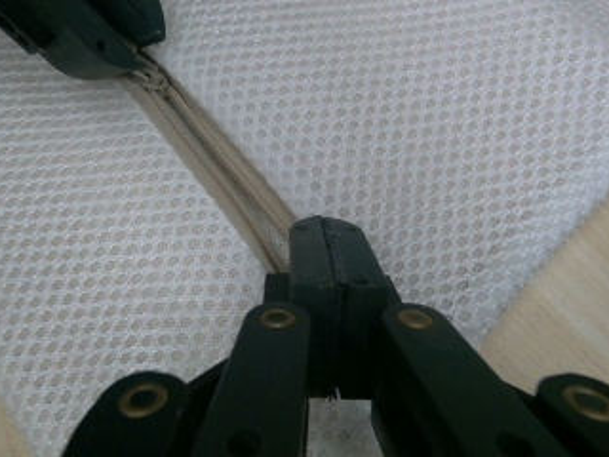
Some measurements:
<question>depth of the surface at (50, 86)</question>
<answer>12.7 centimetres</answer>
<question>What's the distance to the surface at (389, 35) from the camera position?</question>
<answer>13.0 centimetres</answer>
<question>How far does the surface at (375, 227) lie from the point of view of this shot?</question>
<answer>11.8 centimetres</answer>
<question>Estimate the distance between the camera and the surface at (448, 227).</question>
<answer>11.7 centimetres</answer>
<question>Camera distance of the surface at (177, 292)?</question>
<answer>11.3 centimetres</answer>
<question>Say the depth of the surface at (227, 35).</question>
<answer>13.0 centimetres</answer>
